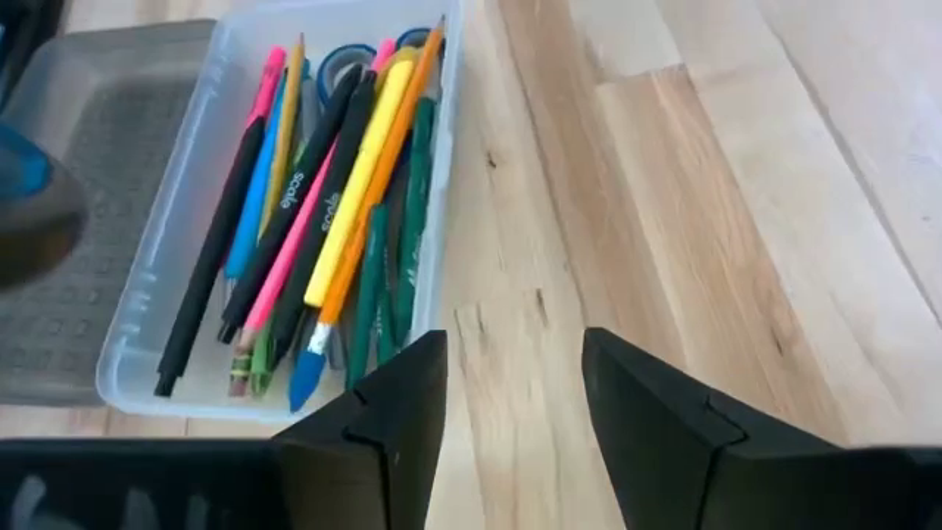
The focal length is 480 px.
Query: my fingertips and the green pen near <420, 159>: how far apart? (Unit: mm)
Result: 129
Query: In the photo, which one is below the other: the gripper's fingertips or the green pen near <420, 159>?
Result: the gripper's fingertips
